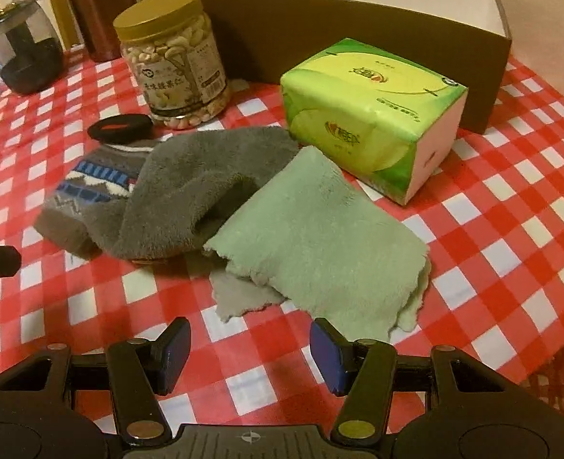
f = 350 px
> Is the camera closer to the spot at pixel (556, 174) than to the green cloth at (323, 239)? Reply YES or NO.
NO.
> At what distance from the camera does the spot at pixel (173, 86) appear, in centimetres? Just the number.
33.5
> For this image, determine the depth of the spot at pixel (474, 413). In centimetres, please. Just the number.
5.8
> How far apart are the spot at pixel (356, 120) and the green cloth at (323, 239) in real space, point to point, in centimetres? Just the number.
9.6
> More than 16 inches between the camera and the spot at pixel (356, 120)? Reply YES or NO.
NO.
